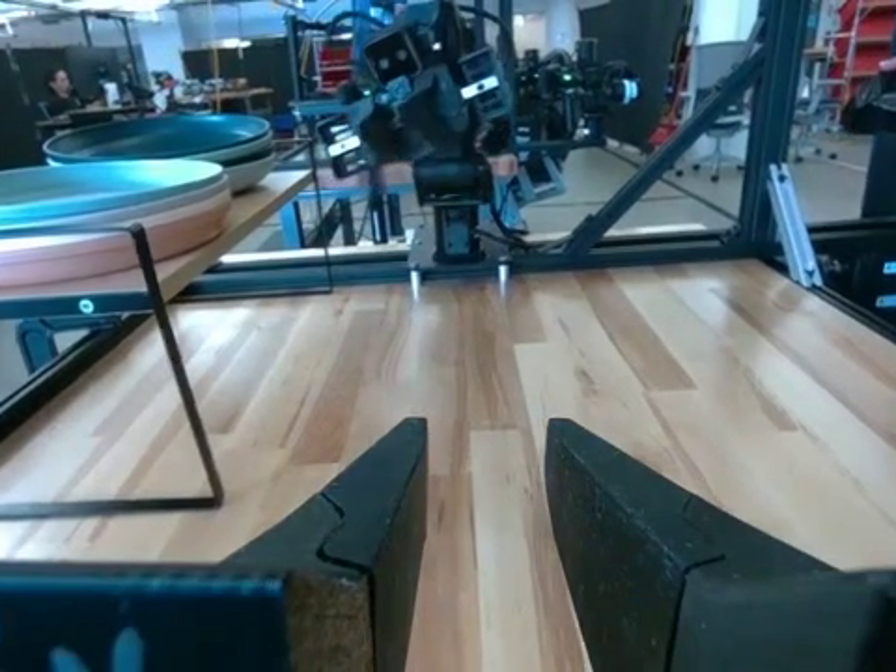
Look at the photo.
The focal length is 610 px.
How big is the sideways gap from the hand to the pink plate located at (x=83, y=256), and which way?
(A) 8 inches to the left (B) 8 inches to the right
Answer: A
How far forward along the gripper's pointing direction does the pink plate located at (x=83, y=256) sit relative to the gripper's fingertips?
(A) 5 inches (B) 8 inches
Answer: B
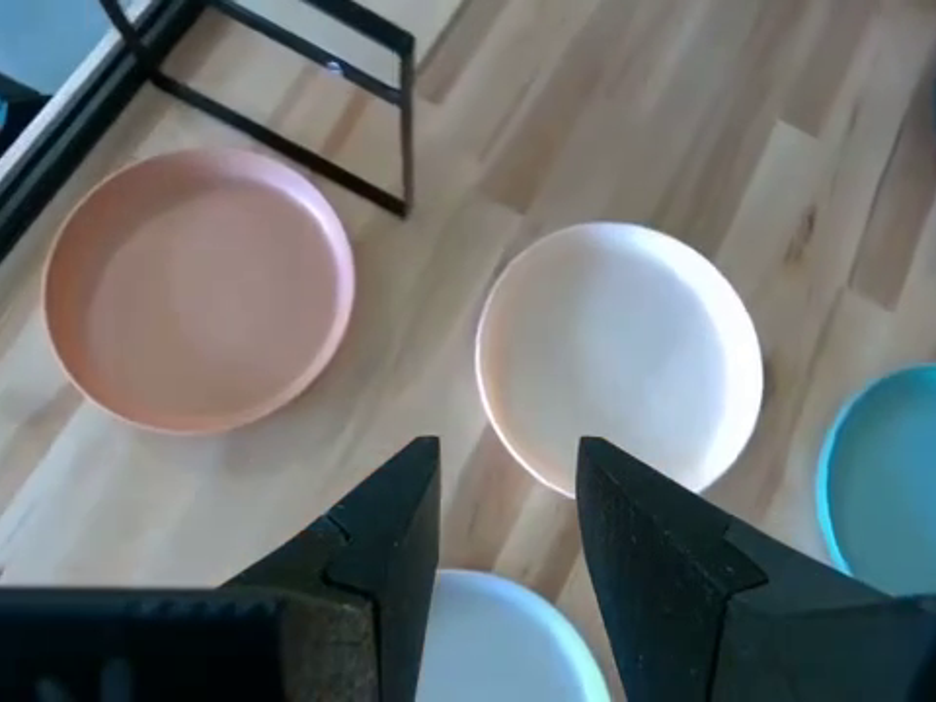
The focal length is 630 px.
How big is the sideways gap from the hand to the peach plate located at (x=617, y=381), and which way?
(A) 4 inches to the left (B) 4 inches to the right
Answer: B
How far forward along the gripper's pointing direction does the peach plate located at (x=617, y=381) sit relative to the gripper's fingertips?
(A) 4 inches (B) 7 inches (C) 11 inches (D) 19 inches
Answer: C
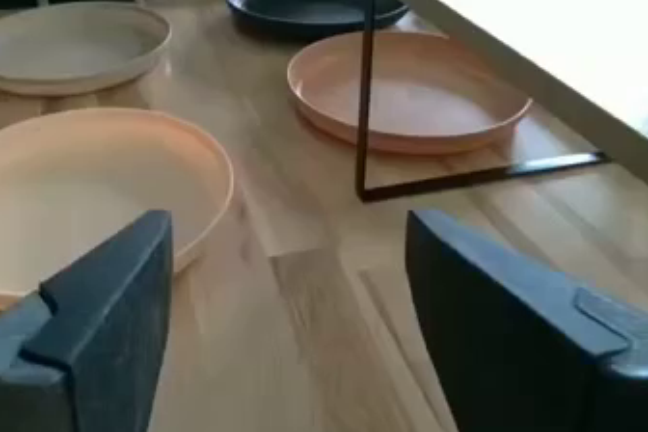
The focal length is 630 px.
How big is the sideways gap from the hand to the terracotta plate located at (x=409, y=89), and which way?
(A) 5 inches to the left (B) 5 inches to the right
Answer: B
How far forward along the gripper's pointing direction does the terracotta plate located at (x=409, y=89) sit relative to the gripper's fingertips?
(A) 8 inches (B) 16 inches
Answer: B
